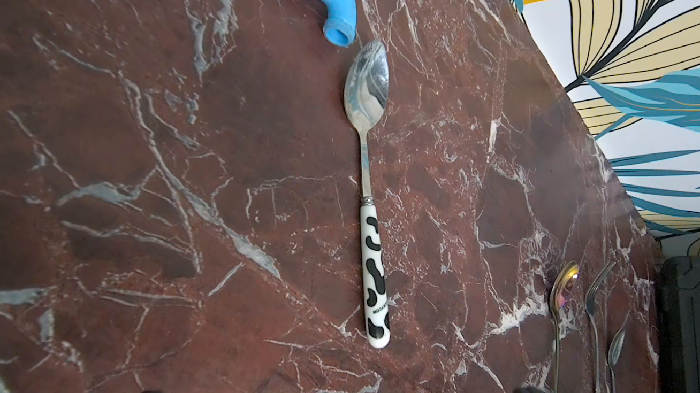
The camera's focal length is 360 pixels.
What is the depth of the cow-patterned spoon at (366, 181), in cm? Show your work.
Physical size ~ 17.3 cm
Opposite edges: (365, 45), (368, 340)
Size in pixels = sqrt((368 - 365)**2 + (340 - 45)**2) = 295 px
Depth = focal length * physical size / size in pixels = 360 * 17.3 / 295 = 21.1 cm
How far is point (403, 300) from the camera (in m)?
0.25
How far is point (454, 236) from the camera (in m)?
0.29
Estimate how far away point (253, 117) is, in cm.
19.8
